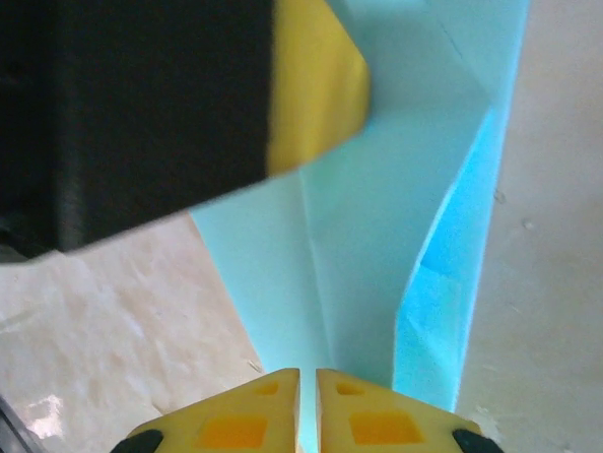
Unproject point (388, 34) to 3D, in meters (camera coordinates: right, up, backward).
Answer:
(0.021, 0.046, -0.095)

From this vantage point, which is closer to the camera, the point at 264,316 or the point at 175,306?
the point at 264,316

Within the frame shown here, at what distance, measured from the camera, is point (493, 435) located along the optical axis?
84mm

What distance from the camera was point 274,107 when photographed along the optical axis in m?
0.07

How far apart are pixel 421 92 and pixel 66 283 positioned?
0.634ft

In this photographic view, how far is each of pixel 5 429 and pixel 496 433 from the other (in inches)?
12.58

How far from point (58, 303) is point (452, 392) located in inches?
7.92

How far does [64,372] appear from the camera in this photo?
209mm

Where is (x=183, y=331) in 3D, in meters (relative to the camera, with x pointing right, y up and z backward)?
(-0.044, -0.039, -0.147)

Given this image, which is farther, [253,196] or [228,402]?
[253,196]

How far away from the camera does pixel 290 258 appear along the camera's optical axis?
0.377 ft

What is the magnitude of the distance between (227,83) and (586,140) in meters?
0.07

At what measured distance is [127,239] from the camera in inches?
6.54

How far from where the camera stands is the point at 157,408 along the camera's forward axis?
0.16 meters

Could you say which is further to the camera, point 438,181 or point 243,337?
point 243,337

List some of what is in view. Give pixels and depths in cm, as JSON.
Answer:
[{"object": "paper plane", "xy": [388, 193], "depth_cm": 9.6}]

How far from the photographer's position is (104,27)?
0.06 metres

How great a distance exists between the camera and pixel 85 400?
197 mm
